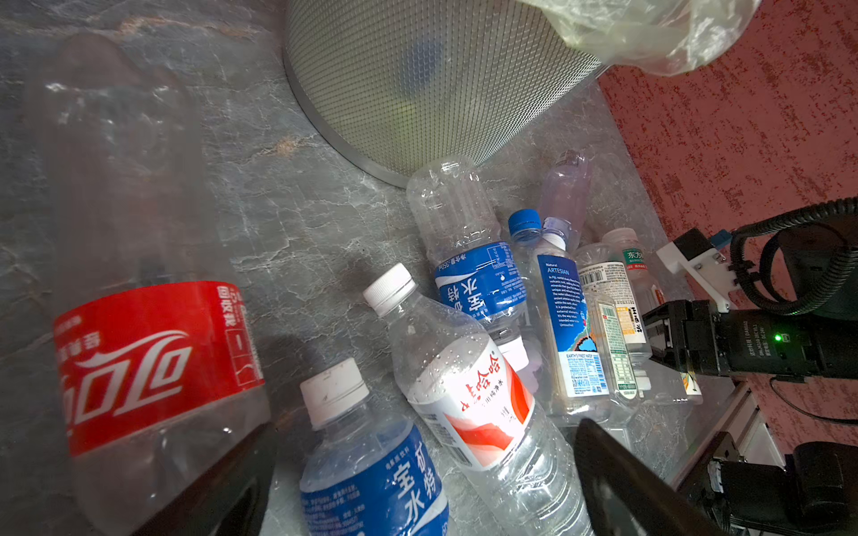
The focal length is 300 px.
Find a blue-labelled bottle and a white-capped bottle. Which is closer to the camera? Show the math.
Blue-labelled bottle: at (481, 287), depth ≈ 21.4 cm
White-capped bottle: at (457, 380), depth ≈ 17.5 cm
Comparison: 17.5 < 21.4
Closer: white-capped bottle
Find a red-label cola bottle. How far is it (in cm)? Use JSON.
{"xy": [162, 391], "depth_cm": 10.5}
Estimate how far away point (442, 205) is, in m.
0.233
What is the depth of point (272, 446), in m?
0.092
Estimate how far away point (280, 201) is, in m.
0.214
